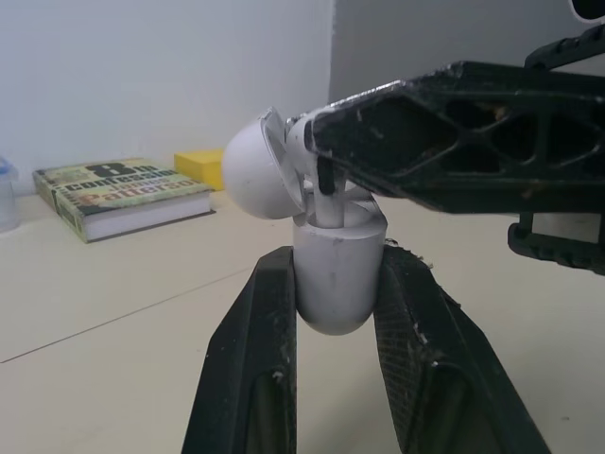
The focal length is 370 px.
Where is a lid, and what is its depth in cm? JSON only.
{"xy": [256, 171], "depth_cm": 7.1}
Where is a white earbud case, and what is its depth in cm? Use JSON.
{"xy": [337, 273], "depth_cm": 7.7}
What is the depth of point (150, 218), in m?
0.453
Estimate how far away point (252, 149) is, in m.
0.071
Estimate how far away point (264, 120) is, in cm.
7.4
